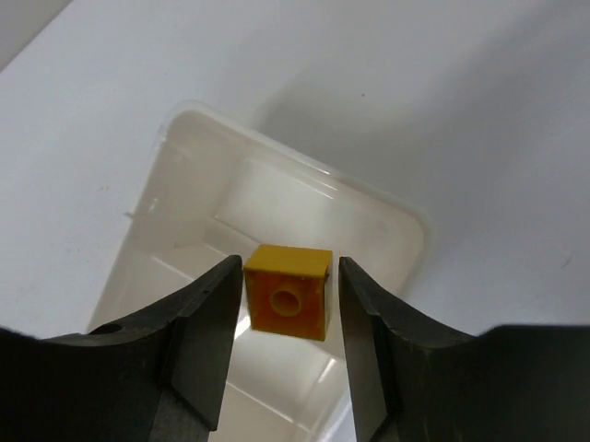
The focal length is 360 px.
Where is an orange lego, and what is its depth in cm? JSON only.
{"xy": [288, 294], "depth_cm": 13.1}
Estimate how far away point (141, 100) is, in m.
0.280
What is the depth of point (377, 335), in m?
0.073
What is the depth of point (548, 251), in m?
0.230
